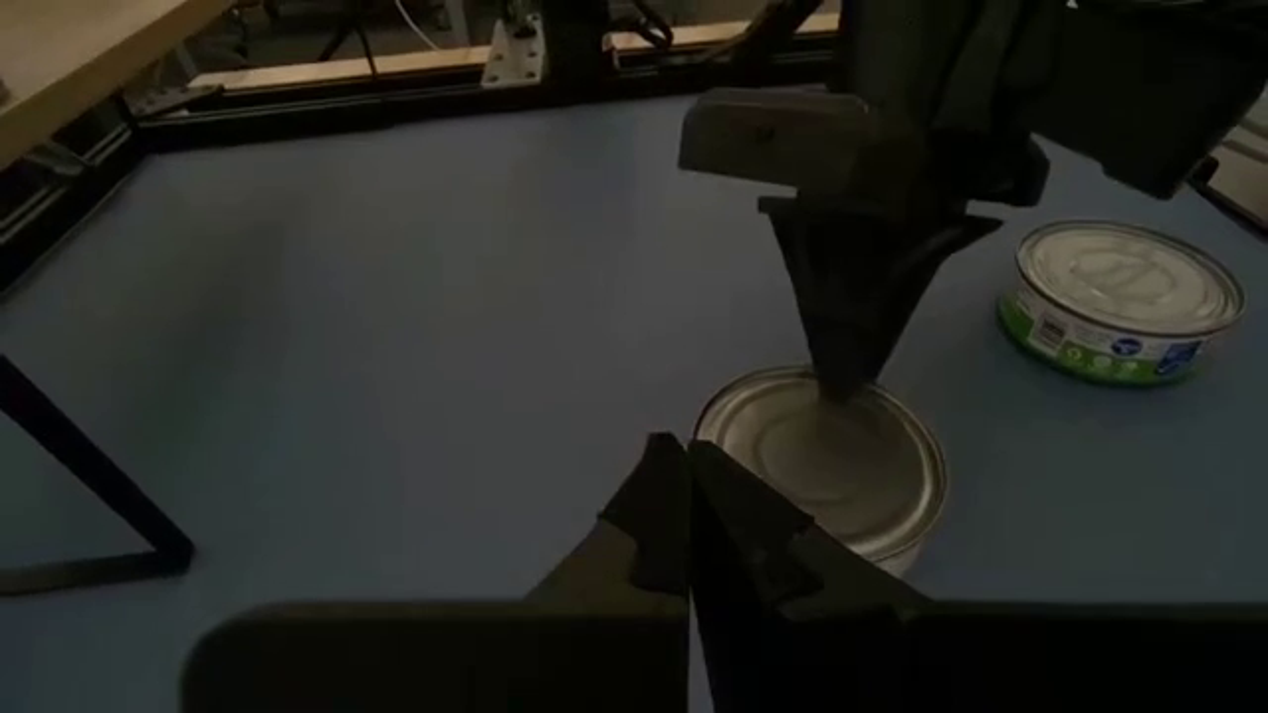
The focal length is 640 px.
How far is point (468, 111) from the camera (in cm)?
53.6
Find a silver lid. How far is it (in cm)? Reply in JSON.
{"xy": [846, 456], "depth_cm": 23.0}
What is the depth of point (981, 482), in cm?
24.5
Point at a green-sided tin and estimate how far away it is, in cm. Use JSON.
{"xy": [1120, 307], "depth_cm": 26.2}
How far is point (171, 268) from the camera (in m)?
0.40
